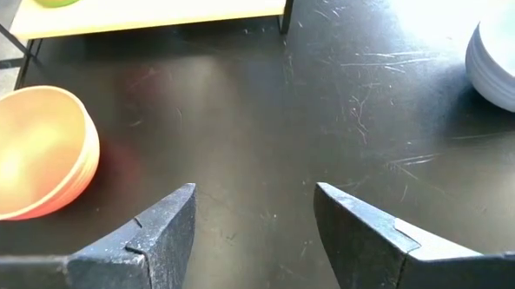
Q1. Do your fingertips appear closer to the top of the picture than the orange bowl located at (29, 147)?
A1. No.

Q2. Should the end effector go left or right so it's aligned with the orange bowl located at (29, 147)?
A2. I'd say left.

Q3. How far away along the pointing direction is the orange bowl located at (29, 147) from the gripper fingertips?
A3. 0.226 m from the fingertips.

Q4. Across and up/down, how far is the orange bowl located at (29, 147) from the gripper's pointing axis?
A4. The gripper should go 0.263 m left and 0.060 m down.

